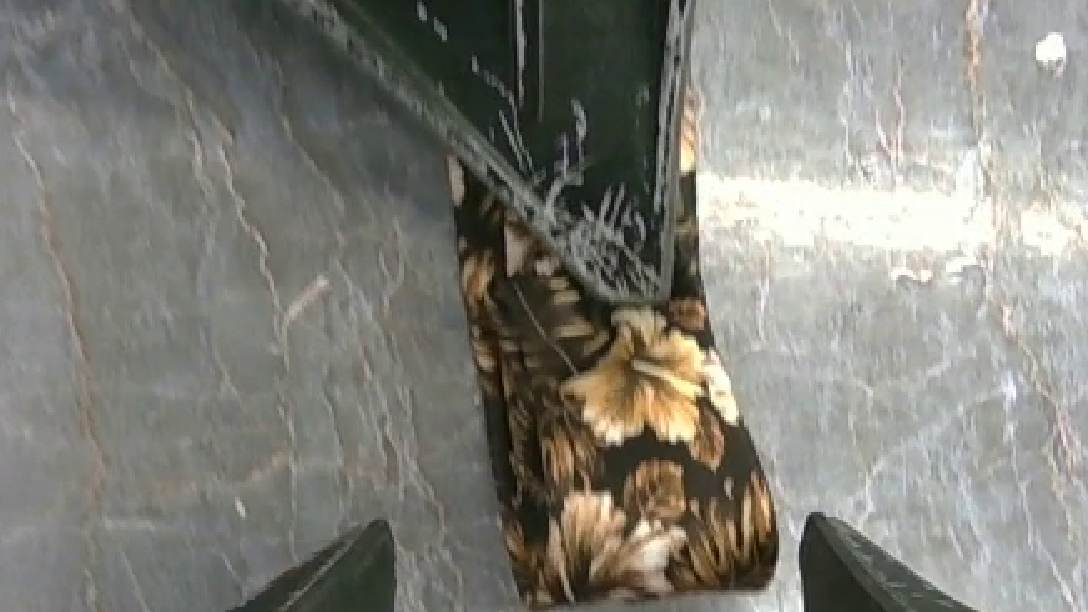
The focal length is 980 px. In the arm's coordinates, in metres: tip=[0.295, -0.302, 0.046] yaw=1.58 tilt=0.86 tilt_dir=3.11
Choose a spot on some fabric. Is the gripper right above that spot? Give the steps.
Fabric: pixel (630, 480)
Spot straight below the gripper: (597, 545)
Error right in the image ≈ 0.005 m
Error up in the image ≈ 0.010 m
Image right, in the arm's axes = (cos(yaw), sin(yaw)) = (cos(1.58), sin(1.58)) = (-0.009, 1.000)
Image up, in the arm's axes = (-sin(yaw), cos(yaw)) = (-1.000, -0.009)
Move = error right · image right + error up · image up = 0.005 · (-0.009, 1.000) + 0.010 · (-1.000, -0.009) = (-0.010, 0.005) m
Target = tip + move = (0.295, -0.302) + (-0.010, 0.005) = (0.285, -0.297) m
Length of the move = √((-0.010)² + 0.005²) = 0.011 m
Lined up (within 0.02 m)? 0.011 < 0.02, so yes
